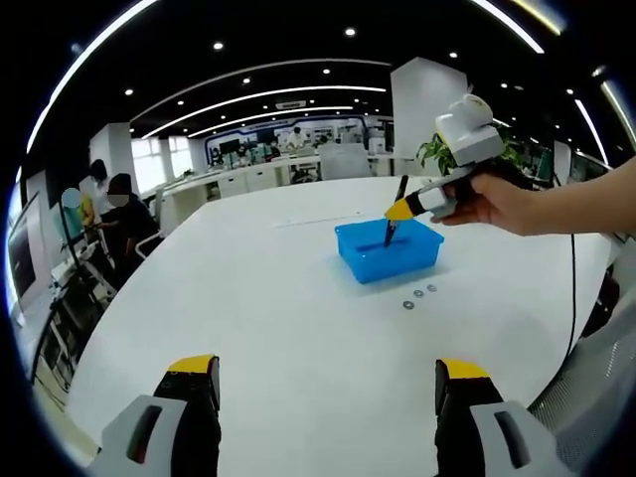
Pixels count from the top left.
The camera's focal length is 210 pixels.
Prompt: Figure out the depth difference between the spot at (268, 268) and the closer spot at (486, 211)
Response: Approx. 18.3cm.

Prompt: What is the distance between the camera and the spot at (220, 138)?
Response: Approx. 456.8cm.

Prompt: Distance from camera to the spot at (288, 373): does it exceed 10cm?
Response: Yes.

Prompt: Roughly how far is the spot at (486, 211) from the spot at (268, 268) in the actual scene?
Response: Approx. 35.9cm.

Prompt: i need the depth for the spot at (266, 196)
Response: Approx. 87.8cm.

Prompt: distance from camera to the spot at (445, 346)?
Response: Approx. 20.4cm.

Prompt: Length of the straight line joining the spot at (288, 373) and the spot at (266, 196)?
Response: Approx. 81.9cm.

